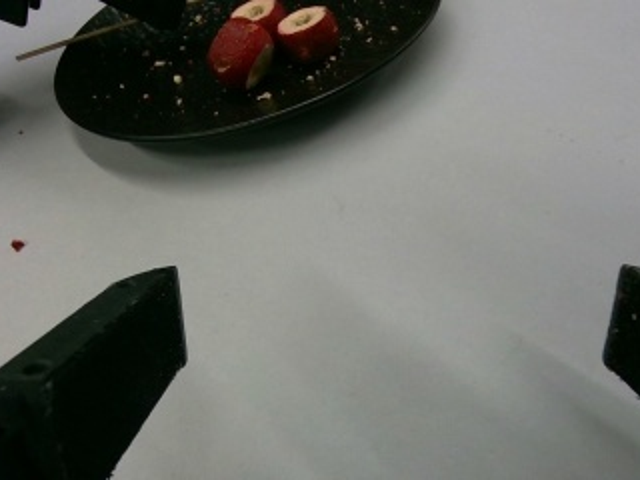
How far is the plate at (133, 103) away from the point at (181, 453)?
Around 6.5 inches
